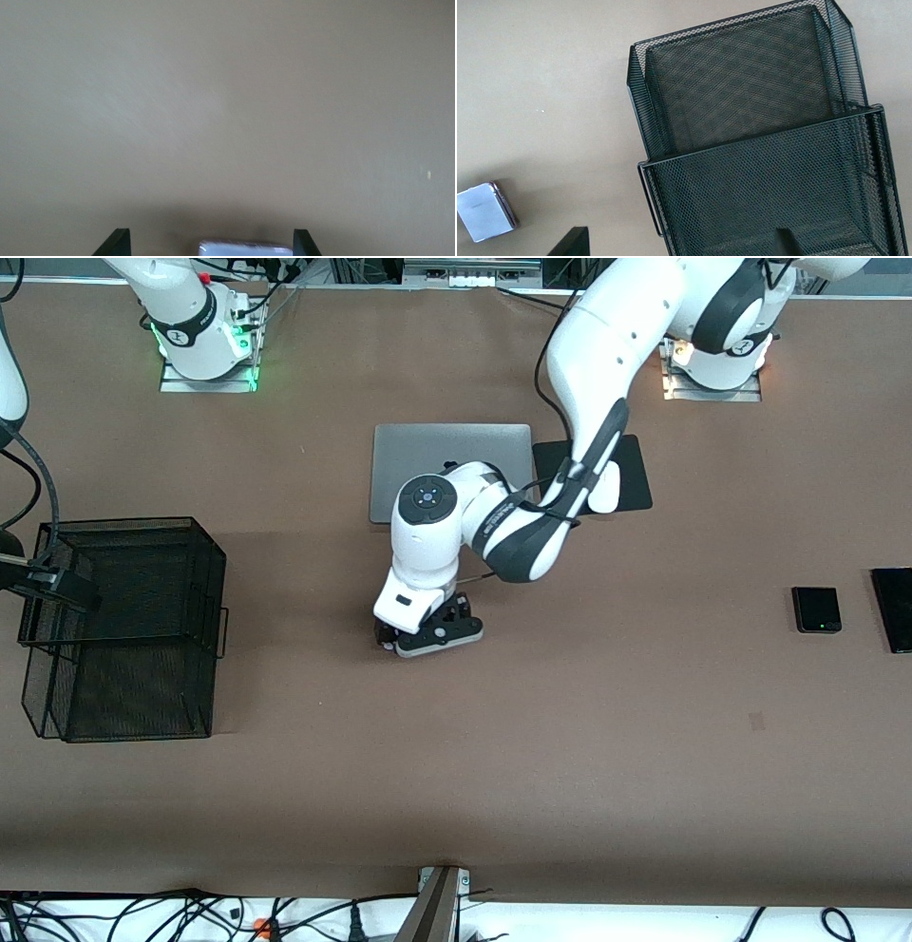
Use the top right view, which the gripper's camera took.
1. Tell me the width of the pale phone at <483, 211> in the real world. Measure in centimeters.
roughly 7.7 cm
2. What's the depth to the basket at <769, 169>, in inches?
I'd say 18.4 in.
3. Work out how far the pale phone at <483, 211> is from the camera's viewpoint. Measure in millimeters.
It's roughly 497 mm from the lens.
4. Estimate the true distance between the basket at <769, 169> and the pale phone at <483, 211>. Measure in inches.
About 18.0 in.
